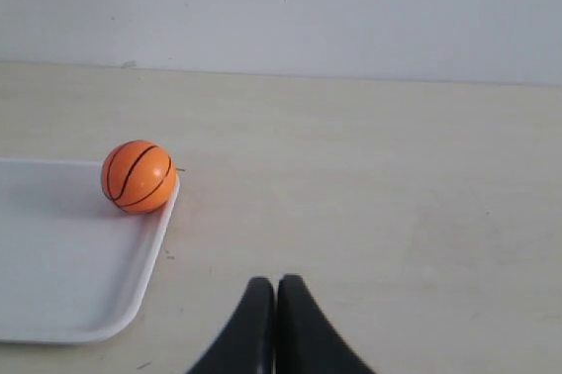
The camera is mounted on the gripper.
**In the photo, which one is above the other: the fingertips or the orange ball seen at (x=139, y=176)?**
The orange ball seen at (x=139, y=176).

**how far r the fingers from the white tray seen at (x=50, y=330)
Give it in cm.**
Roughly 25.7 cm.

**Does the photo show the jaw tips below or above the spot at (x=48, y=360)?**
Above.

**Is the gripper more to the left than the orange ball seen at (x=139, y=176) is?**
no

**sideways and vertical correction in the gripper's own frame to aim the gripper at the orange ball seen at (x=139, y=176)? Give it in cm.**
10.5 cm left, 5.8 cm down.

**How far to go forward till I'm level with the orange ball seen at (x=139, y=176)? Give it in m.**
0.260 m forward.

